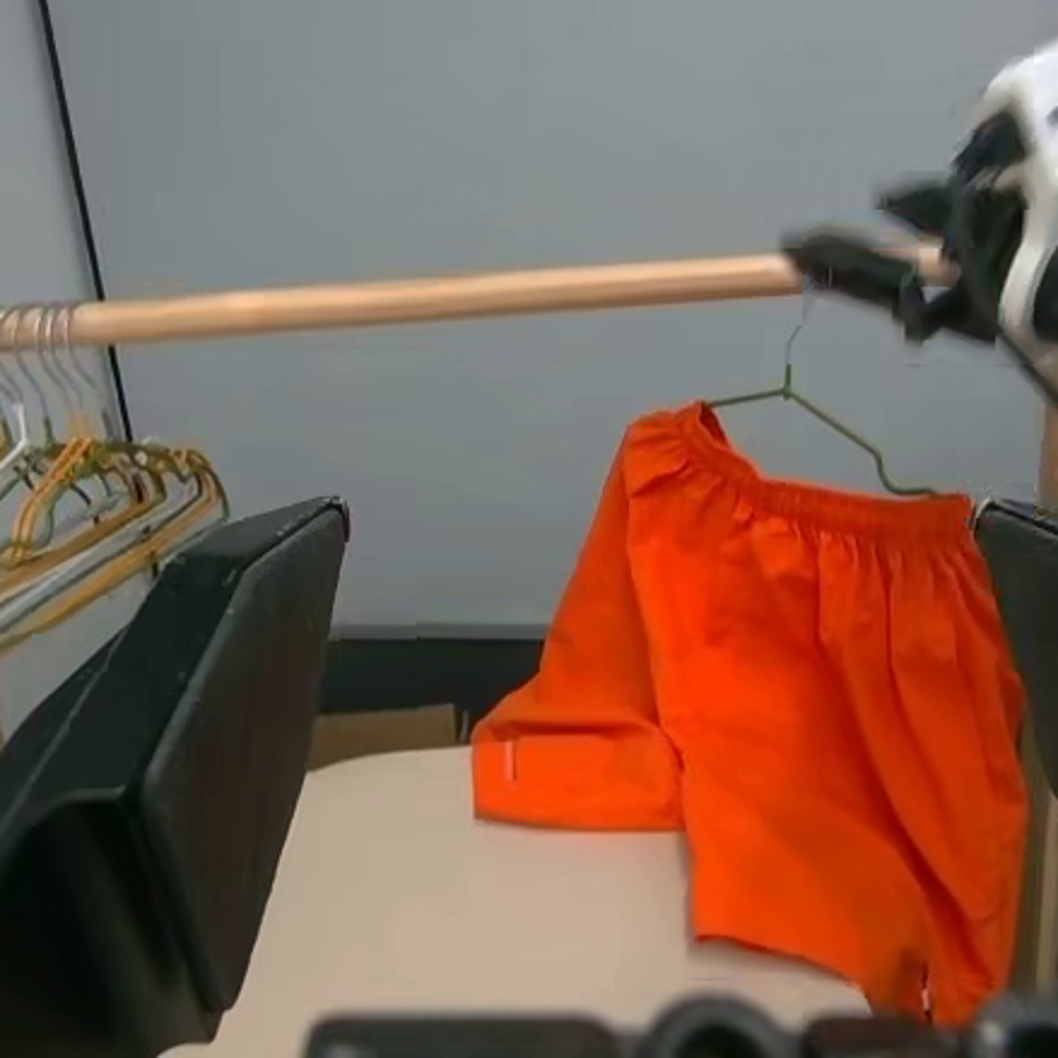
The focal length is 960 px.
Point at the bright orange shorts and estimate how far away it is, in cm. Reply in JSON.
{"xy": [813, 673], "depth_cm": 59.2}
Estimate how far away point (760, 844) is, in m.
0.50
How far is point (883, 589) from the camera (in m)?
0.57
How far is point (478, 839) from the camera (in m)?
0.56
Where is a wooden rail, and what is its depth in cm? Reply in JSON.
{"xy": [454, 300], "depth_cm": 61.9}
